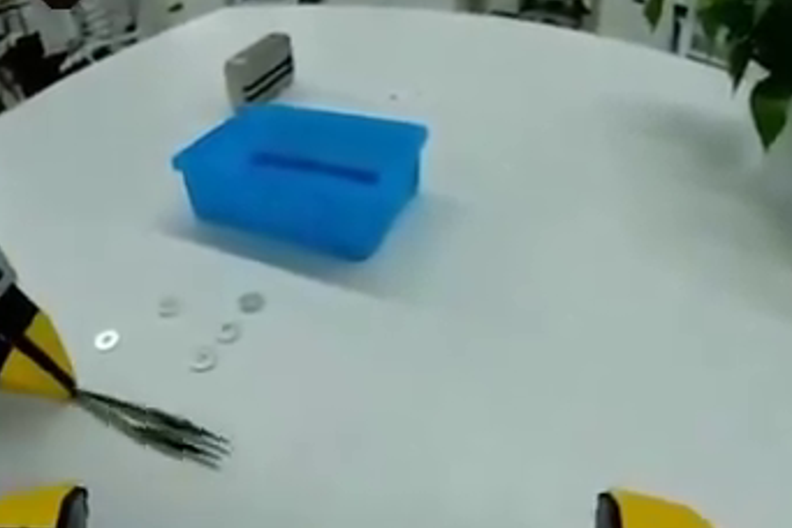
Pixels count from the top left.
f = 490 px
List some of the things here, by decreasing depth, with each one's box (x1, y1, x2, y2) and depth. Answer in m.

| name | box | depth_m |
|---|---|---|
| gray box | [225, 32, 294, 111] | 0.542 |
| blue plastic bin | [171, 104, 428, 259] | 0.406 |

